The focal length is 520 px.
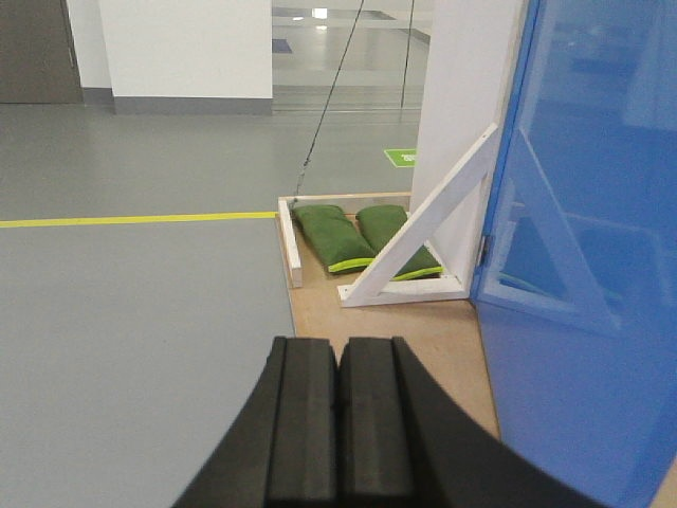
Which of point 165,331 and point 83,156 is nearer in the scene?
point 165,331

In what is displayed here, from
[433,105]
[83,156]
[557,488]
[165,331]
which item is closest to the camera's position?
[557,488]

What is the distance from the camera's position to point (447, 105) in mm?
1737

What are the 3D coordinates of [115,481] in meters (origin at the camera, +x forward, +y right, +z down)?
(1.091, -0.458, 0.503)

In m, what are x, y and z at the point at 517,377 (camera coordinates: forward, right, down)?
(1.135, 0.388, 0.302)

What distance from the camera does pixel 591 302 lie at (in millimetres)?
788

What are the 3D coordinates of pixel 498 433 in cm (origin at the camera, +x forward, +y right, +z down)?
(118.0, 36.0, 43.9)

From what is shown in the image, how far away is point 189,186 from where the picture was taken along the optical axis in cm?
240.8

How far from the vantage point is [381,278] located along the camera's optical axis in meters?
1.588

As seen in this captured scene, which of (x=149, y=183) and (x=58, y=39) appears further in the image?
(x=58, y=39)

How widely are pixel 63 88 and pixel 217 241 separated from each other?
221.4cm

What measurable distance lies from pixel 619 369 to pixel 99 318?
1.375 m

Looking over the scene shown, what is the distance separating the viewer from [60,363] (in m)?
1.380

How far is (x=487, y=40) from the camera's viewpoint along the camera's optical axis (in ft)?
4.772

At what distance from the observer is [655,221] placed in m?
0.625

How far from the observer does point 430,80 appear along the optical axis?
1.843m

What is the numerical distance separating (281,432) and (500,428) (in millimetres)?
1263

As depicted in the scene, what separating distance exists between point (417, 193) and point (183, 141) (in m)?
1.510

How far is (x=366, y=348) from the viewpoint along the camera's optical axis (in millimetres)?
117

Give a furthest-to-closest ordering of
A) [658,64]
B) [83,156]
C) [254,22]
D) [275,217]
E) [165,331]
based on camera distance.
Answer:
1. [254,22]
2. [83,156]
3. [275,217]
4. [165,331]
5. [658,64]

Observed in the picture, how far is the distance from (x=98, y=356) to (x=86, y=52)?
2632mm

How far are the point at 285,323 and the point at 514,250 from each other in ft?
2.282

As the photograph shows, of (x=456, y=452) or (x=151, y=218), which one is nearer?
(x=456, y=452)
